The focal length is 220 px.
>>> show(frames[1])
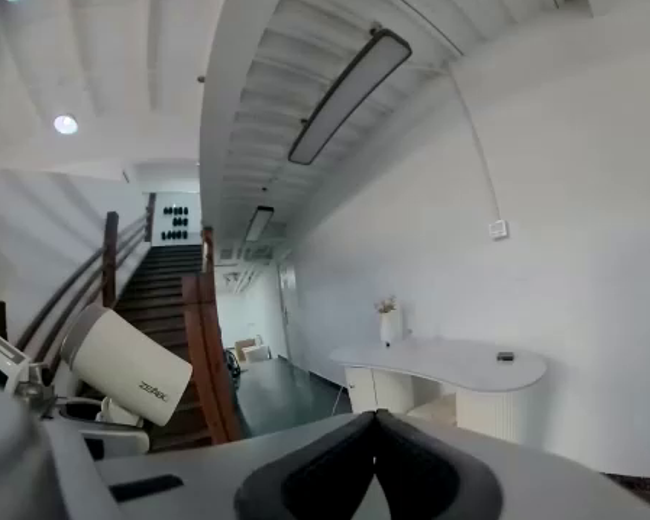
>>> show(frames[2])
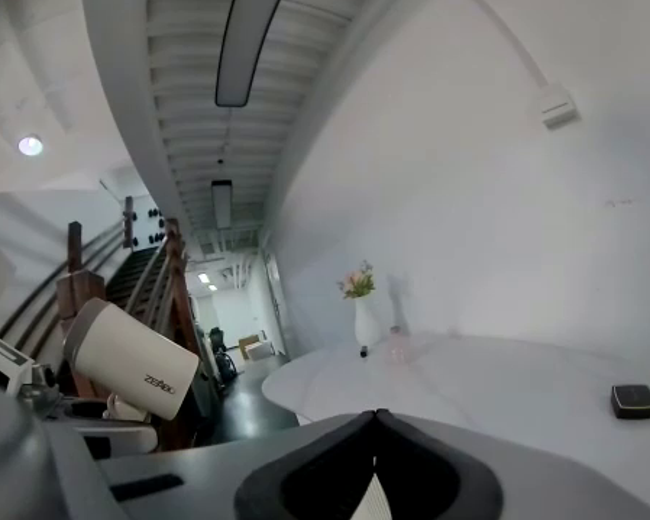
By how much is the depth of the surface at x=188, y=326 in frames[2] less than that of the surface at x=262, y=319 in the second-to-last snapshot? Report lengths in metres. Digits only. 2.978
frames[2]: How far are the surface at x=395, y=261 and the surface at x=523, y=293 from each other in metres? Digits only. 0.524
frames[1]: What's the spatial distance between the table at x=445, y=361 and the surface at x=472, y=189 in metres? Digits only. 0.924
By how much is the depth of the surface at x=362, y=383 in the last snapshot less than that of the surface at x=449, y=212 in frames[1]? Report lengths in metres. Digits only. 0.652
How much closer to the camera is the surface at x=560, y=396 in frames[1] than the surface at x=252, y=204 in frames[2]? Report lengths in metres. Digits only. 2.844
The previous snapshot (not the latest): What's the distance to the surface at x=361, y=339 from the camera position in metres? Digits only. 1.929
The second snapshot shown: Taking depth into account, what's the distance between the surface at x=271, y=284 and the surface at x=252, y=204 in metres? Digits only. 1.275
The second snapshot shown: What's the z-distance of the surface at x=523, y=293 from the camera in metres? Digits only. 0.418
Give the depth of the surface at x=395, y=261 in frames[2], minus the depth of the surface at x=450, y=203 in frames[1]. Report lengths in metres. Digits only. -0.248
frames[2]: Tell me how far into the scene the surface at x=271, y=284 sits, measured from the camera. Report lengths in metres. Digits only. 3.670
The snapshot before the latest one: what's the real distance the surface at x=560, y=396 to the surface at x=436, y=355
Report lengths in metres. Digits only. 0.658
